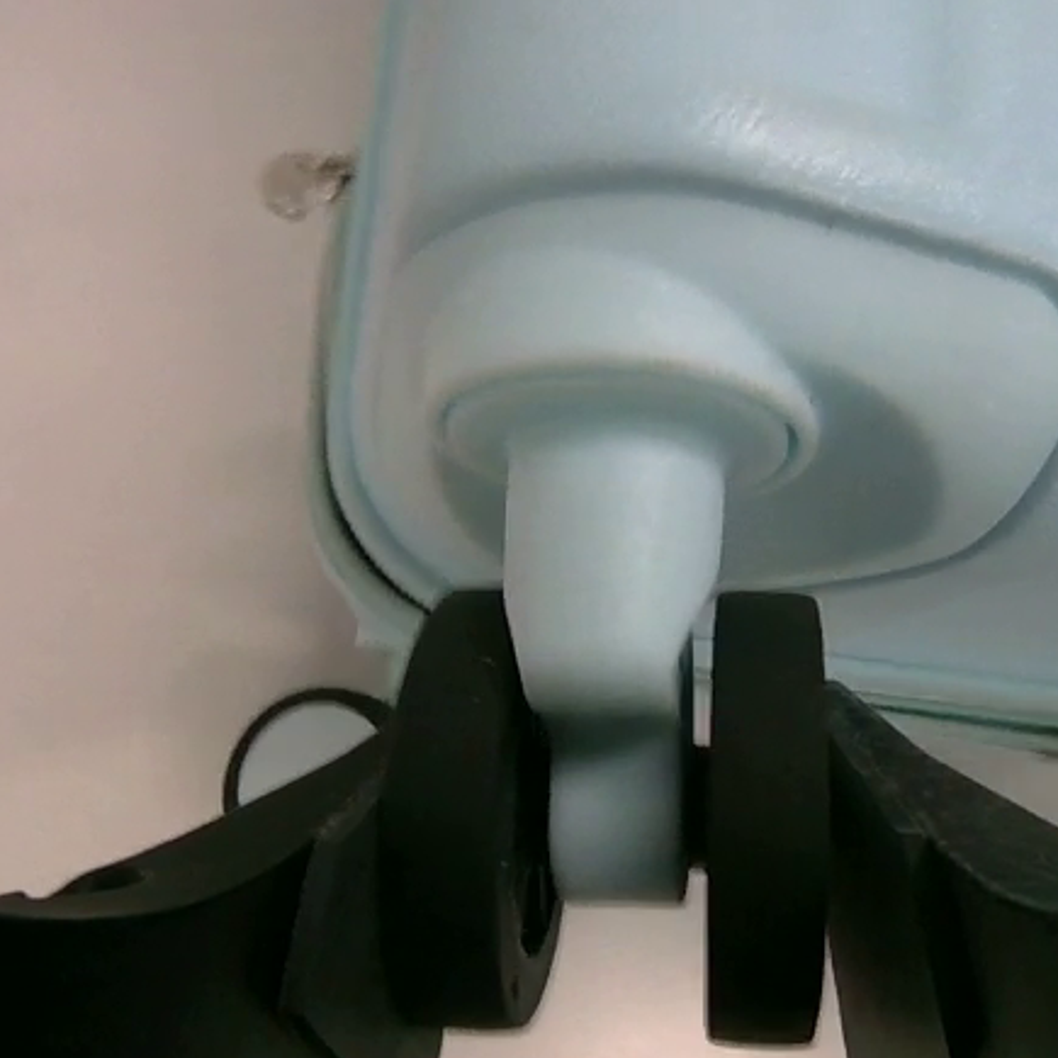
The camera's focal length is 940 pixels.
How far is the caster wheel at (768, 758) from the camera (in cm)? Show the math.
Actual span: about 4.8 cm
Endpoints: (768, 594), (768, 1044)
Span in the image = 1044 - 594 = 450 px
Depth = focal length * actual span / span in the image = 940 * 4.8 / 450 = 10.0 cm
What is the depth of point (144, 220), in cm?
31.5
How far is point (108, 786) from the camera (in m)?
0.280
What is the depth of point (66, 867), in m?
0.274
